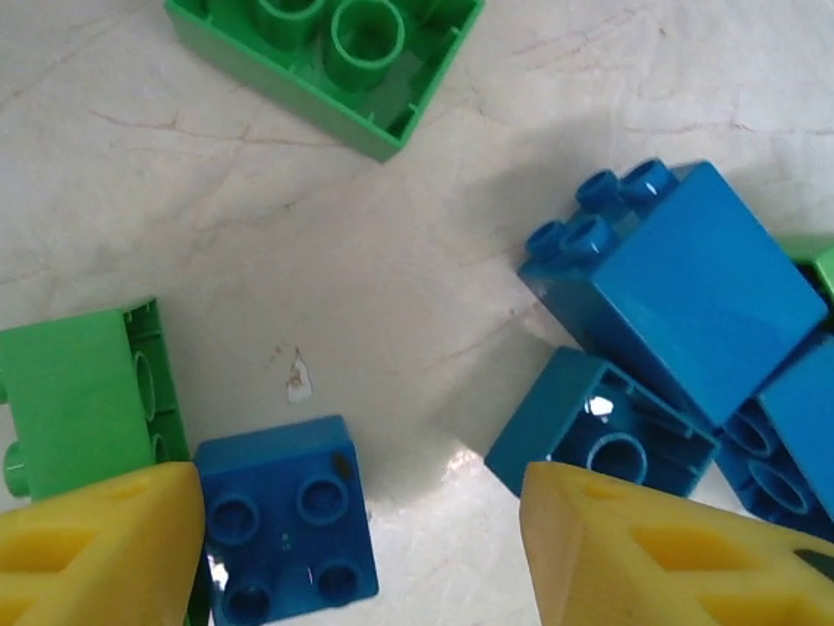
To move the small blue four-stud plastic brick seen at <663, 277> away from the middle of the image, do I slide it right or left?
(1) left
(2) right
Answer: 2
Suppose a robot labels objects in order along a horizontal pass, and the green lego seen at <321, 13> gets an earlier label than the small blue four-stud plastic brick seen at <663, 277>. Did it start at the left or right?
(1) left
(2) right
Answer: 1
